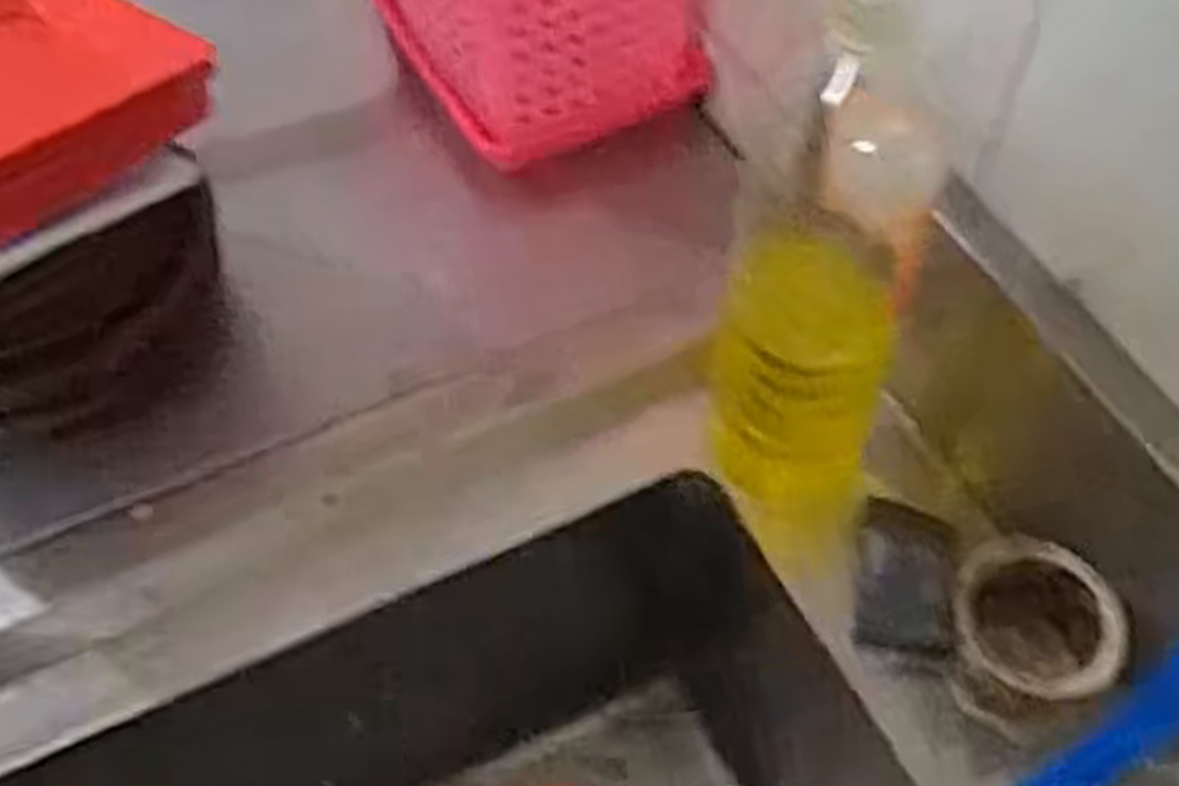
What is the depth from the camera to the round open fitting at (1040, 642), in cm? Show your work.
Opposite edges: (1018, 534), (1018, 727)
True size across the view: about 9.0 cm
Apparent size = 727 - 534 = 193 px
Focal length: about 1300 px
Distance = focal length * true size / apparent size = 1300 * 9.0 / 193 = 60.6 cm
